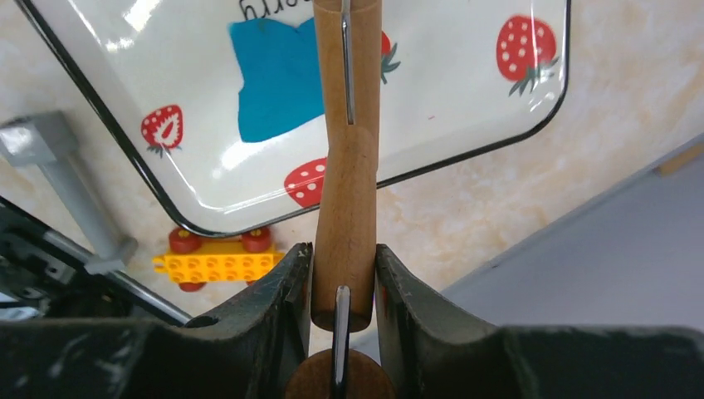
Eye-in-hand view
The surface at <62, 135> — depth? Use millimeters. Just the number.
268
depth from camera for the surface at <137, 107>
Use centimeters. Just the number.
27.4
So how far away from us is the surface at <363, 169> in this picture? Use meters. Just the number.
0.156
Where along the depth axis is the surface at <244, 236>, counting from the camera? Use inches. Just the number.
13.1
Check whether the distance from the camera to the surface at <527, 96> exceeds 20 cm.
yes
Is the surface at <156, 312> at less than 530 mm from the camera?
yes
